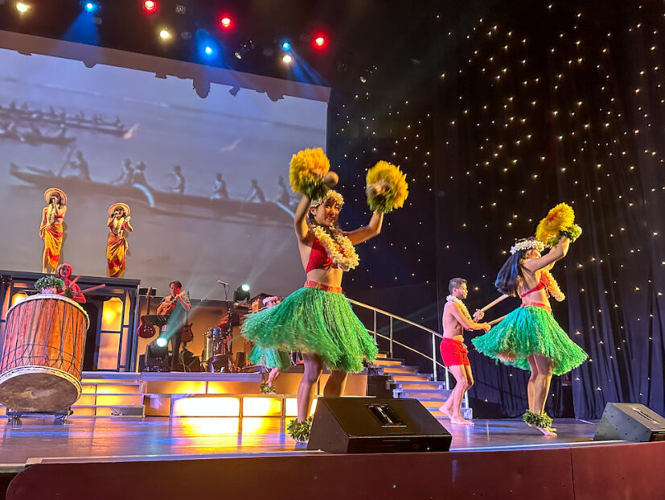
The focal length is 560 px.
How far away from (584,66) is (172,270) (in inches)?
293

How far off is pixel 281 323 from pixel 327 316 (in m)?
0.27

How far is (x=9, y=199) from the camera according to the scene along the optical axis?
31.0 ft

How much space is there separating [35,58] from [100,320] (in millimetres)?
4850

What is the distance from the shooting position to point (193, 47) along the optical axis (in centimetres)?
1046

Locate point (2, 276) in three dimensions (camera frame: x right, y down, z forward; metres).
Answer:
(-4.98, 0.40, 8.17)

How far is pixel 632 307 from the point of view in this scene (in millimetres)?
6882

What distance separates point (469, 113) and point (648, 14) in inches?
109

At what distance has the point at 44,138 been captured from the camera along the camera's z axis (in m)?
9.67

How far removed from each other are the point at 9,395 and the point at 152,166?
21.2 feet

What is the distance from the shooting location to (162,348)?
8.50 metres

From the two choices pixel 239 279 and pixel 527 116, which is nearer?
pixel 527 116

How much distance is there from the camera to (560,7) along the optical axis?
27.4ft

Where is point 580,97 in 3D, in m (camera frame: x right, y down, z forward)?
(3.39, -2.09, 7.92)

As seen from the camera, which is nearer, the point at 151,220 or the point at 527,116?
the point at 527,116

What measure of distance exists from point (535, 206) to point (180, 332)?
226 inches

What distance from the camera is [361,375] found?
332 inches

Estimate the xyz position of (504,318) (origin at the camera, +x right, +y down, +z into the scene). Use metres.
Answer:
(1.47, 0.59, 4.88)

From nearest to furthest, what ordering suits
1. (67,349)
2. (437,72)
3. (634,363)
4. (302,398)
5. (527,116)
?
1. (302,398)
2. (67,349)
3. (634,363)
4. (527,116)
5. (437,72)

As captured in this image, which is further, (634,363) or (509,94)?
(509,94)

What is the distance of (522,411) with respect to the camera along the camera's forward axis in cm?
775

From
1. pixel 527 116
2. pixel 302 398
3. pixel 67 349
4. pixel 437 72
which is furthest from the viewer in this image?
pixel 437 72

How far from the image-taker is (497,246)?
8.27 metres
